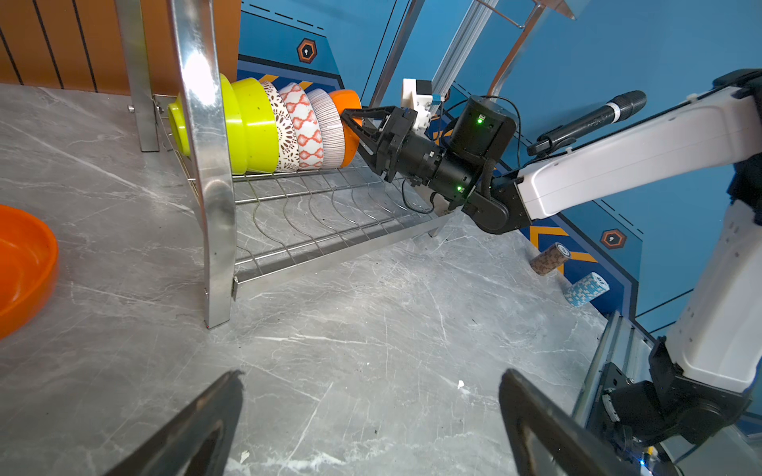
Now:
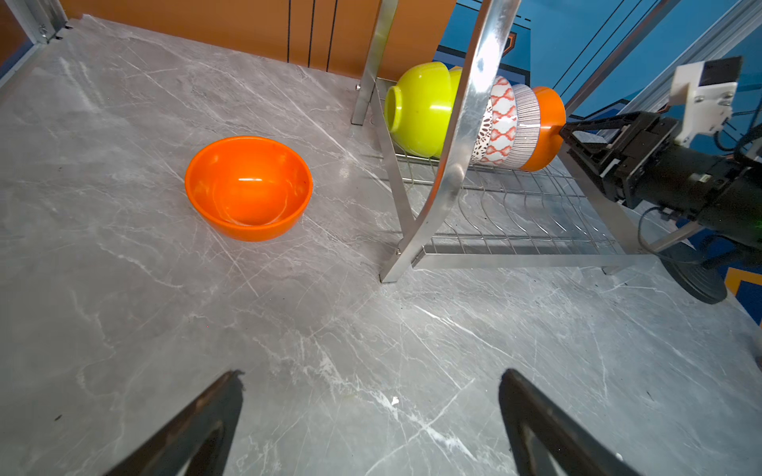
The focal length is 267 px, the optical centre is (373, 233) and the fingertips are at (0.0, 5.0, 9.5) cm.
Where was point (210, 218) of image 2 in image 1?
out of view
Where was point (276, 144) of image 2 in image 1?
out of view
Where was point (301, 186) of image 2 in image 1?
[43, 251]
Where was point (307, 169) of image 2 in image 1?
[45, 226]
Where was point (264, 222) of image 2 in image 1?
out of view
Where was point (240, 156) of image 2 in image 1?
out of view
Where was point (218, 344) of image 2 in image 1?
out of view
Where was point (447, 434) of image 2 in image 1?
[312, 456]
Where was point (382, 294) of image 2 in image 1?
[211, 341]
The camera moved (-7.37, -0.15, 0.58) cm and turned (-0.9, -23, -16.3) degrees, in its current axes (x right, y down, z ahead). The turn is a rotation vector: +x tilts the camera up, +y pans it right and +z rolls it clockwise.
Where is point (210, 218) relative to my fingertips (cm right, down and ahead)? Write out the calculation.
Match in image 1: out of view, so can't triangulate
Depth by eye ≈ 22.1 cm
Right of the camera ≈ -13.4 cm
Down from the camera ≈ -1.1 cm
From the fingertips = (right, down, depth) - fingertips = (-13.4, -1.1, 22.1) - (0.0, 5.0, 9.5) = (-13.4, -6.1, 12.6) cm
Between the fingers? no
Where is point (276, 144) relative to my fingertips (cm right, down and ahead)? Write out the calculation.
Match in image 1: out of view, so can't triangulate
Depth by eye ≈ 28.5 cm
Right of the camera ≈ -10.3 cm
Down from the camera ≈ -8.8 cm
From the fingertips = (right, down, depth) - fingertips = (-10.3, -8.8, 28.5) - (0.0, 5.0, 9.5) = (-10.3, -13.8, 19.0) cm
Between the fingers? no
